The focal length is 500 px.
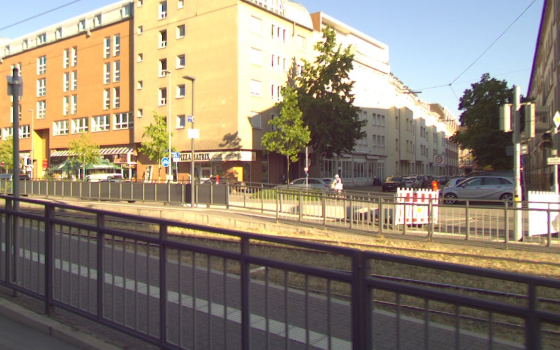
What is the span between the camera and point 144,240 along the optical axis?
1121cm

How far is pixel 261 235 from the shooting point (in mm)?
12445

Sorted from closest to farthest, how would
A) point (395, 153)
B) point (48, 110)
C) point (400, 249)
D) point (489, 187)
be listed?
point (400, 249) → point (489, 187) → point (48, 110) → point (395, 153)

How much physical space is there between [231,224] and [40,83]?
5752cm

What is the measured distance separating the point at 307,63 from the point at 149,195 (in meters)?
29.7

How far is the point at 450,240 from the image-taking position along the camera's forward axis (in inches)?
469

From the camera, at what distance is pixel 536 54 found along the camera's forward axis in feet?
204

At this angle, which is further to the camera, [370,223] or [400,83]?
[400,83]

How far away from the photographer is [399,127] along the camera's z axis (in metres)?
75.6

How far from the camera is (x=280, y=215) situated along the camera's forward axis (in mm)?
15814

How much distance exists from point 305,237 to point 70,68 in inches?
2022

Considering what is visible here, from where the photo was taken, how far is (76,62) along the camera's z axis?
178ft

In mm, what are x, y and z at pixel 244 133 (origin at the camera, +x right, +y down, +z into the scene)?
(-3040, -3414, 42022)

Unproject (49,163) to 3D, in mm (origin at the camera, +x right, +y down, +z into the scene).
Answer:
(-29445, -1456, 59953)

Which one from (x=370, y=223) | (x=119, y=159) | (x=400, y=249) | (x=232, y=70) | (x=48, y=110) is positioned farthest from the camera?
(x=48, y=110)

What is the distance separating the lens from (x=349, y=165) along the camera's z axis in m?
63.9

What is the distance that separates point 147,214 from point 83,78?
4347 centimetres

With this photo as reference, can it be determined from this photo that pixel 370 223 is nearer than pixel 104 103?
Yes

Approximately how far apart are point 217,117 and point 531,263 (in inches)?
1379

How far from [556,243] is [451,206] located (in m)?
2.53

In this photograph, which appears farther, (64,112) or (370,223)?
(64,112)

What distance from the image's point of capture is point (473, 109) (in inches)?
2149

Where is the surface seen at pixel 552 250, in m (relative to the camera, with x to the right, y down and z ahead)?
(5.14, 1.40, 10.60)
